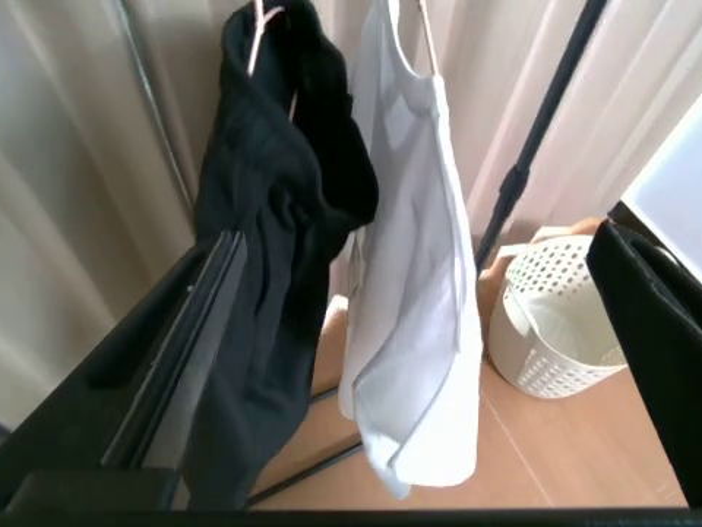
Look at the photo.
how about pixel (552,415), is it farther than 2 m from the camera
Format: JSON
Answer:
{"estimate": false}
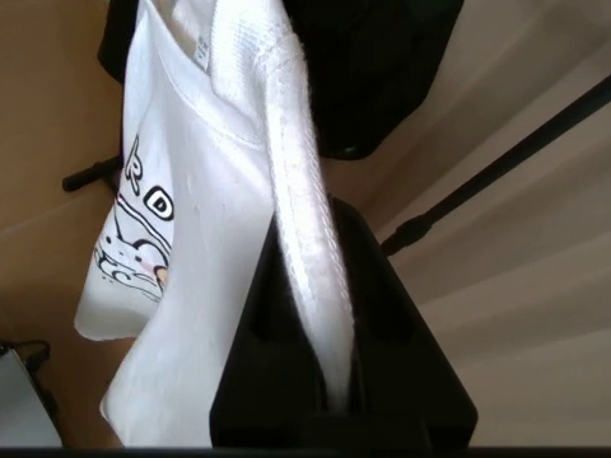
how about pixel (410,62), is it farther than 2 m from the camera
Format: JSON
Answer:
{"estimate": false}
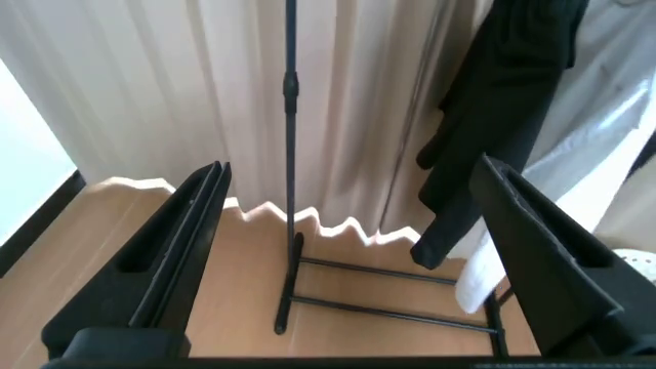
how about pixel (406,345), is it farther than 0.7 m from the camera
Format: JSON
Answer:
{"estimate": true}
